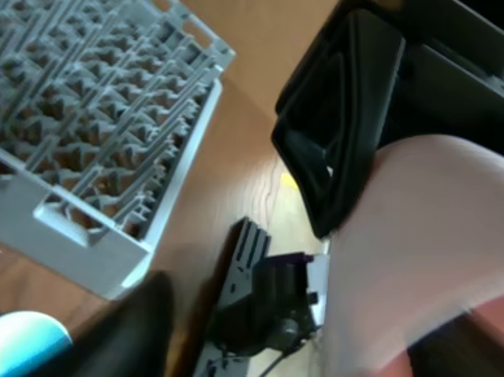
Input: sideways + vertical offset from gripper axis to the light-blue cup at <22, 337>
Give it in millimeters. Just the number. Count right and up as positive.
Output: (-206, -204)
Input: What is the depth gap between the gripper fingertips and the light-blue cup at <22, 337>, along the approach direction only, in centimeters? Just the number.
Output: 15.2
